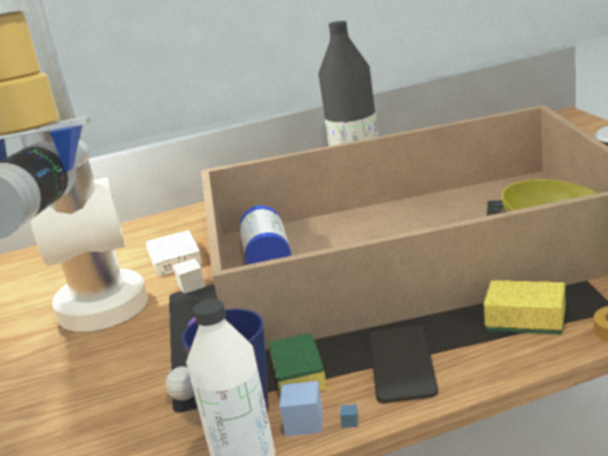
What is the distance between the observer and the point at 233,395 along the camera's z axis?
0.829 metres

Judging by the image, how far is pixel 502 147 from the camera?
1.452m

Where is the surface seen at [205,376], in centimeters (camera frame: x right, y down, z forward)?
(-9.6, 14.5, 82.0)

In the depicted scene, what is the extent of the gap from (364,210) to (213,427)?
667 millimetres

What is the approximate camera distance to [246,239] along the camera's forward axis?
4.176 feet

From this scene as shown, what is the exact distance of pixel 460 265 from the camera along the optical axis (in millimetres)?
1084

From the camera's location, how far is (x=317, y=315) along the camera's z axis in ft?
3.550

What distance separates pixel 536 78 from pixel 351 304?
2.896ft

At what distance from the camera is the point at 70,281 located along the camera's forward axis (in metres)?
1.213

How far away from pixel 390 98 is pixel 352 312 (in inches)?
26.81

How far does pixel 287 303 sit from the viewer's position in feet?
3.507

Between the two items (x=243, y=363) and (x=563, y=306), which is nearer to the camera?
(x=243, y=363)

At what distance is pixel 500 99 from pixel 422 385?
938mm

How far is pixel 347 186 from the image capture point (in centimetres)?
143.9

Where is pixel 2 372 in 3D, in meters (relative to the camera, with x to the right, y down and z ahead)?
(-0.406, 0.196, 1.146)

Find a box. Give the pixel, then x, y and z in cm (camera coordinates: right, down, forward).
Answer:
[172, 252], at (-21.0, 3.9, 135.5)

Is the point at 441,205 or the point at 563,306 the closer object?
the point at 563,306

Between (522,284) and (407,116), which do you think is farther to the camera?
(407,116)

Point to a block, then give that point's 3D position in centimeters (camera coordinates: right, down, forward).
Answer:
[349,416], at (5.0, 20.7, 91.2)
